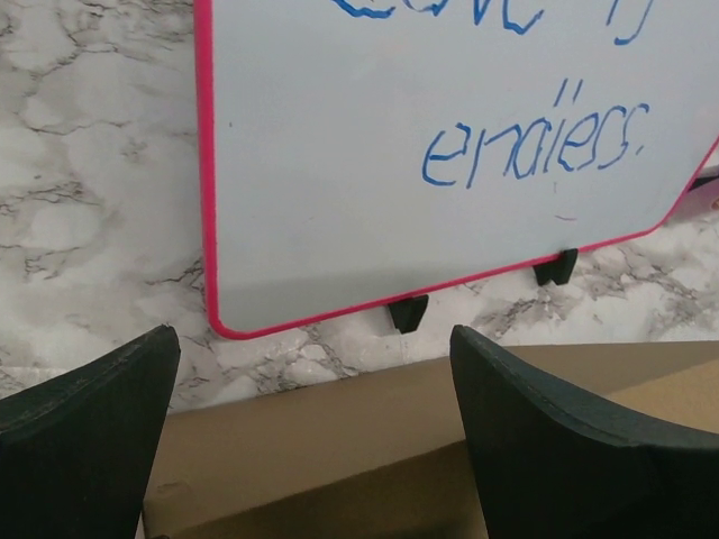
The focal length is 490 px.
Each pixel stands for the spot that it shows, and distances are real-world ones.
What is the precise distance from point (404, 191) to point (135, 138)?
16.6cm

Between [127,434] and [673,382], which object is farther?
[673,382]

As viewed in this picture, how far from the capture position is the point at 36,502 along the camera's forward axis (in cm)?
7.4

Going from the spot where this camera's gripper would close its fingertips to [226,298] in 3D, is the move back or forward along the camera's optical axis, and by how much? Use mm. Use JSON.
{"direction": "forward", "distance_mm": 99}

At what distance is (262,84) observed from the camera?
18.9 centimetres

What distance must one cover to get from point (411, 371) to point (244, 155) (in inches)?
6.69

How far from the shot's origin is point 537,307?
41.1 centimetres

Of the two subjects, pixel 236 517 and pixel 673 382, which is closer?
pixel 236 517

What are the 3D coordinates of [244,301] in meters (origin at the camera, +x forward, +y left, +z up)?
(0.255, 0.061, -0.017)

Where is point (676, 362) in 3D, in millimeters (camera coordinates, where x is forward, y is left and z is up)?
(184, -117, -34)

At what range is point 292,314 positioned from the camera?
28.0 cm

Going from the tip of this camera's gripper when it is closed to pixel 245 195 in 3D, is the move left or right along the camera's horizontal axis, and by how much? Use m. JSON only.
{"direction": "left", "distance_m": 0.037}

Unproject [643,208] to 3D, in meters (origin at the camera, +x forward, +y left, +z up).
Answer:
(0.416, -0.236, 0.051)

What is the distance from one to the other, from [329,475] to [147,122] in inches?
9.76

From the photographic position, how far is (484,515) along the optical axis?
0.118 meters

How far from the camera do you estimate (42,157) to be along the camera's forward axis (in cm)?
26.2

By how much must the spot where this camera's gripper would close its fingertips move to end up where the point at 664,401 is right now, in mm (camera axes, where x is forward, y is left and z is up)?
(16, -115, -23)

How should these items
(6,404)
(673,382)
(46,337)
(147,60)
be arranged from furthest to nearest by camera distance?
(147,60), (46,337), (673,382), (6,404)

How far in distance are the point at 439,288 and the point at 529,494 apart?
250 millimetres

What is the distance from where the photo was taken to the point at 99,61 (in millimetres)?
287

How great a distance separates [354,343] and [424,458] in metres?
0.197

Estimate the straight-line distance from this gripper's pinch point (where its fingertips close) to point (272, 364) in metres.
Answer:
0.161

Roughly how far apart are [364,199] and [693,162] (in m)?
0.315

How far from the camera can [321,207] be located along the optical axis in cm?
24.2

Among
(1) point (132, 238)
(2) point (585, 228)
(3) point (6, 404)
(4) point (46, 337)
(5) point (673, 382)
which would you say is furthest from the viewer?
(2) point (585, 228)

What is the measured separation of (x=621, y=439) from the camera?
6.7 cm

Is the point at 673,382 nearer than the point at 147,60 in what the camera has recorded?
Yes
